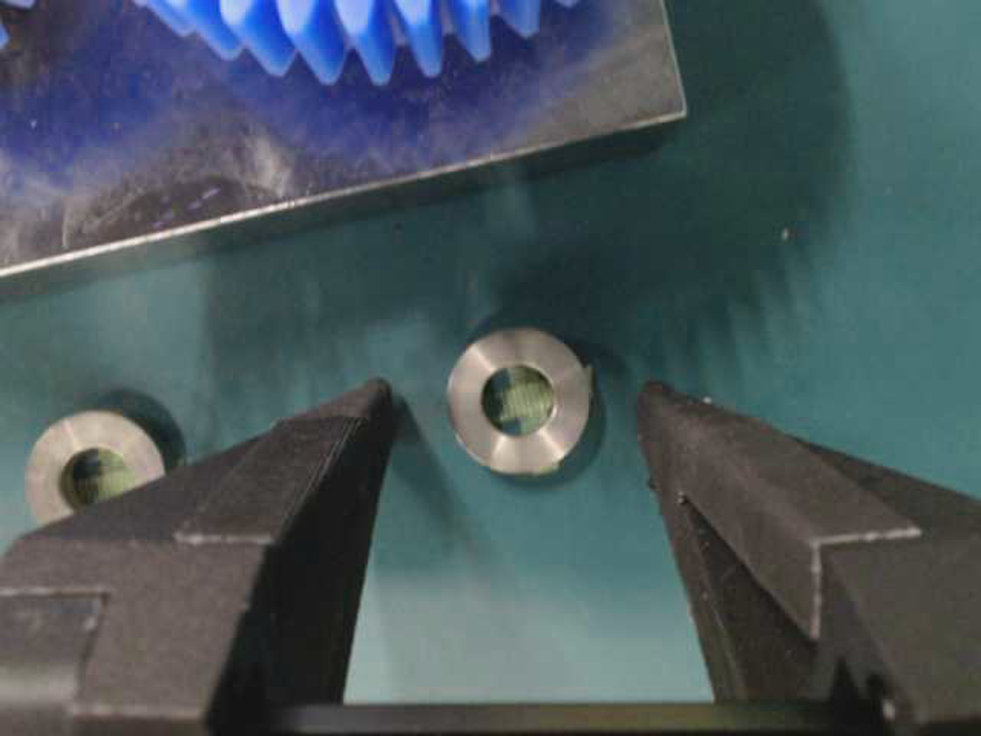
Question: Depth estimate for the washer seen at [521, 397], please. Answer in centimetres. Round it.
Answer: 17 cm

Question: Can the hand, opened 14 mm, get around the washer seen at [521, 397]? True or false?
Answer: false

